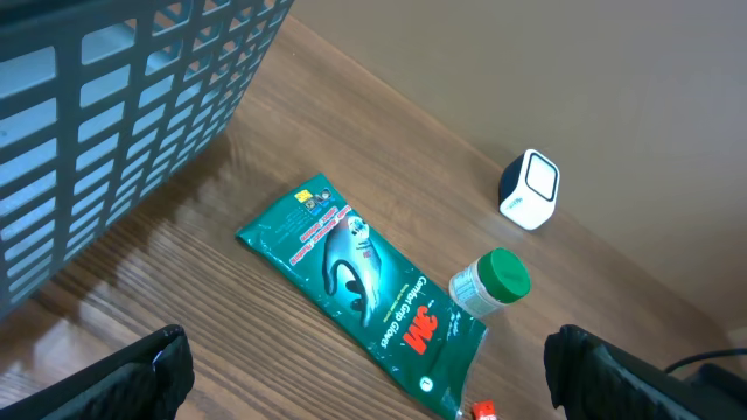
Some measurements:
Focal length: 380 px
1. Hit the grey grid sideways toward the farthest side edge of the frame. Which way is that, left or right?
right
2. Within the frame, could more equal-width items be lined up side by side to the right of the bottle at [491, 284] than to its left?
no
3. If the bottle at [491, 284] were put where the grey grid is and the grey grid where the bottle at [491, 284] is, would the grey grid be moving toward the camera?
no
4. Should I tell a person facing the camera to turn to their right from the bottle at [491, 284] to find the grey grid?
yes
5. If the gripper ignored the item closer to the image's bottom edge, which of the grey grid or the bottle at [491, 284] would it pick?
the grey grid
